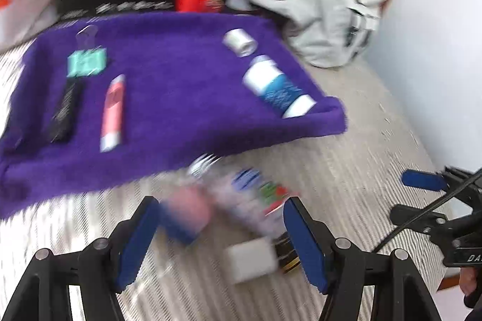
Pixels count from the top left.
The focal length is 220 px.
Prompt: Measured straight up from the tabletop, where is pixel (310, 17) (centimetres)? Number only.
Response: 7.9

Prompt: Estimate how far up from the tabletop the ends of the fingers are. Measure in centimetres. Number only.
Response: 4.3

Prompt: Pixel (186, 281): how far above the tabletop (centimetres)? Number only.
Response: 0.0

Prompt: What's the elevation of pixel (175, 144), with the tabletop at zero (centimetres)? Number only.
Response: 3.6

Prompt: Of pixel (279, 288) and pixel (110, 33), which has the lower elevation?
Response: pixel (279, 288)

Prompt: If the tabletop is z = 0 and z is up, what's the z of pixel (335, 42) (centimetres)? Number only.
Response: 6.3

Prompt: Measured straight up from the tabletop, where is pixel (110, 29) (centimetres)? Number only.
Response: 2.8

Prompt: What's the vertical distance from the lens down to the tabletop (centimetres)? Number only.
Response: 16.8

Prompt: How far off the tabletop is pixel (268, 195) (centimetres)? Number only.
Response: 4.4

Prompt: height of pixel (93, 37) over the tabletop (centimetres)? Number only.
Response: 2.1

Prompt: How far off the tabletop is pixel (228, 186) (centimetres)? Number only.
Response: 3.6

